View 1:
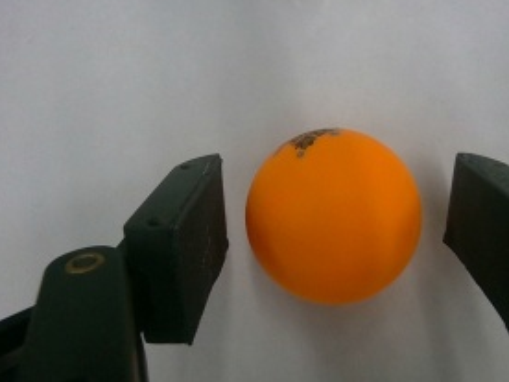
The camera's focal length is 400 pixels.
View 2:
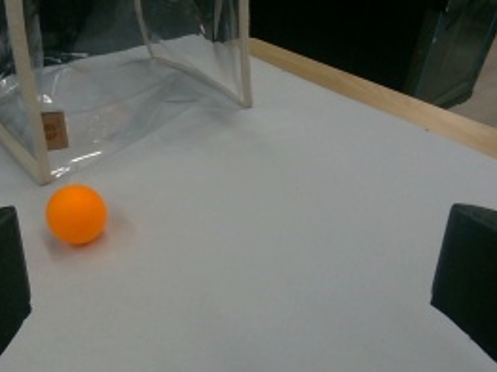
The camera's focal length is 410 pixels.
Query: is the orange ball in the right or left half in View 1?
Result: Right.
